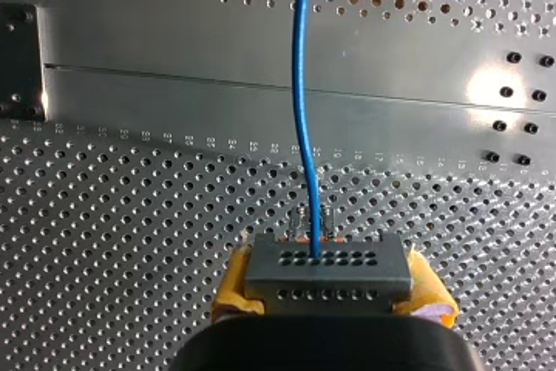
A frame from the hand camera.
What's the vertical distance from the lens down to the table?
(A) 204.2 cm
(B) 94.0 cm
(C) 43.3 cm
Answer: C
